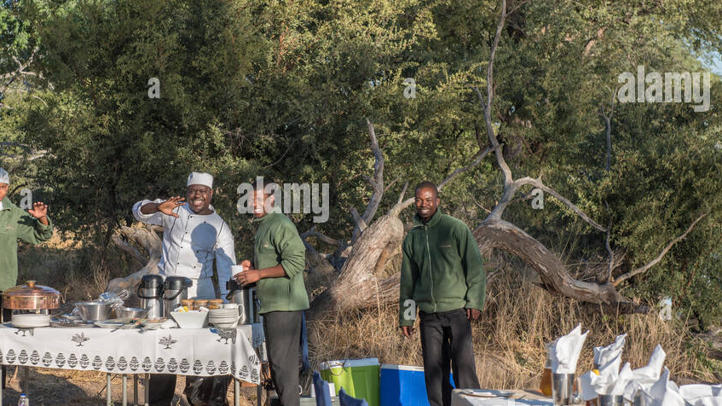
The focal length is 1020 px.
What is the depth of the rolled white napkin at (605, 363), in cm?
459.8
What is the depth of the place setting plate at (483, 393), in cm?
566.0
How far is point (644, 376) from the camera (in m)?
4.559
